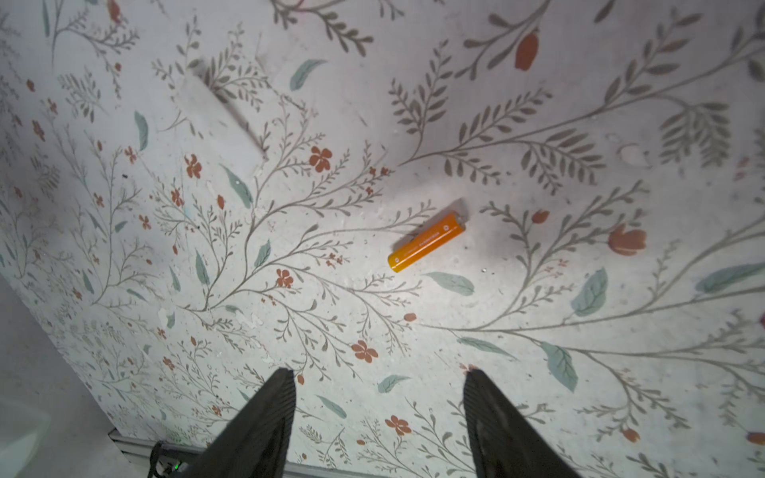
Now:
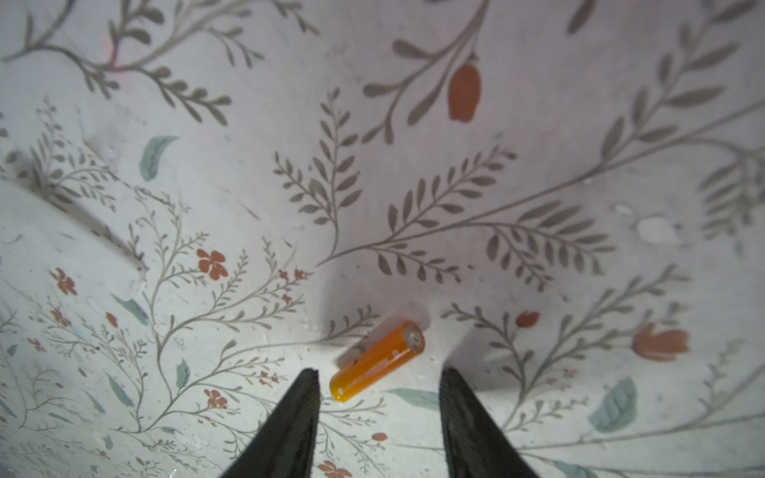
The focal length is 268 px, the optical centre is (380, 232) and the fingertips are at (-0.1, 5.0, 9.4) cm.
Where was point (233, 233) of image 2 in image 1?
[344, 135]
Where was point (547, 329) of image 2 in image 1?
[553, 225]
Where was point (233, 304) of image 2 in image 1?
[326, 193]
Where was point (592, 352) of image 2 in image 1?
[580, 246]
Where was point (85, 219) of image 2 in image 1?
[235, 114]
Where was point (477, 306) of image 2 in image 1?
[507, 204]
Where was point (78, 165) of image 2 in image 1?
[244, 74]
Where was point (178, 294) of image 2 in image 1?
[285, 182]
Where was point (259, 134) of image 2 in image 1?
[385, 65]
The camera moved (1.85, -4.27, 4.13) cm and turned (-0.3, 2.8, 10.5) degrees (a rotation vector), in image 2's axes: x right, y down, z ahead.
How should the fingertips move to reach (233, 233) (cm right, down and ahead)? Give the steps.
Same point in image 1: (344, 135)
Lens distortion: small, but non-square pixels can throw off triangulation
Estimated depth ≈ 9.4 cm
Right of the camera = (x - centre x) × depth / focal length = (233 - 380) × 9.4 / 268 = -5.2 cm
Down from the camera = (y - centre y) × depth / focal length = (233 - 232) × 9.4 / 268 = 0.0 cm
Offset = (right, down, depth) - fingertips = (-5.2, 0.0, 9.4) - (-0.1, 5.0, 9.4) = (-5.1, -5.0, 0.0) cm
Between the fingers? no
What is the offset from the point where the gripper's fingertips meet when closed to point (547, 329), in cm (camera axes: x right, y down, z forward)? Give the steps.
Same point in image 1: (553, 225)
Lens distortion: small
Corrected for the turn = (553, 225) rotated by (0.3, -2.8, -10.5) degrees = (531, 194)
Parallax in y = 194 - 329 = -135 px
Pixels from centre = 194 - 232 = -38 px
Depth = (focal length × move down - pixels from centre × move ahead) / parallax = (268 × (-4.27) - (-38) × 4.13) / (-135) = (-1144.36 - (-156.94)) / (-135) = -987.42 / (-135) = 7.3 cm
Right of the camera = (x - centre x) × depth / focal length = (547 - 380) × 7.3 / 268 = 4.5 cm
Down from the camera = (y - centre y) × depth / focal length = (329 - 232) × 7.3 / 268 = 2.6 cm
Offset = (right, down, depth) - fingertips = (4.5, 2.6, 7.3) - (-0.1, 5.0, 9.4) = (4.6, -2.4, -2.1) cm
Between the fingers? no
